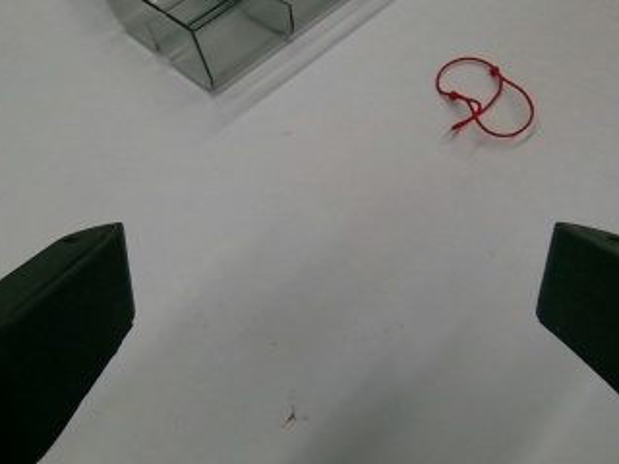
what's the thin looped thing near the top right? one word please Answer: cord
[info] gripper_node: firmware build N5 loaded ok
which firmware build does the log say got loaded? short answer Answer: build N5
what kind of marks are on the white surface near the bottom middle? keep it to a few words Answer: small dark smudges and specks
Order the surface at (534, 260) and the surface at (527, 68) by distance to the camera: which is closest? Use a full sentence. Answer: Of the surface at (527, 68) and the surface at (534, 260), the one nearer the lens is the surface at (534, 260).
distance camera the surface at (385, 225)
[millimetres] A rough figure will do. Use a full sentence. Answer: The camera is separated from the surface at (385, 225) by 184 millimetres.
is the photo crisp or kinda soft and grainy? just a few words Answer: a bit soft and grainy
